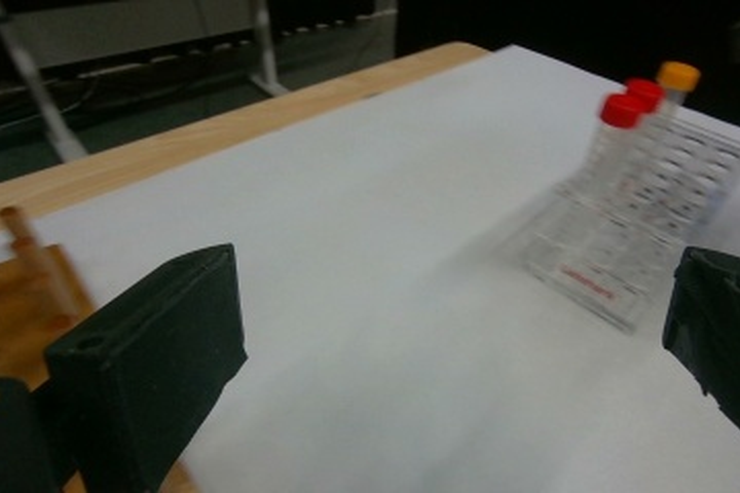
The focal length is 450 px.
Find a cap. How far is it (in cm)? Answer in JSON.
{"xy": [621, 114], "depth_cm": 22.6}
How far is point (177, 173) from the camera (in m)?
0.366
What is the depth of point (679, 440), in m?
0.230
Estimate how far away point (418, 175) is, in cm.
38.8
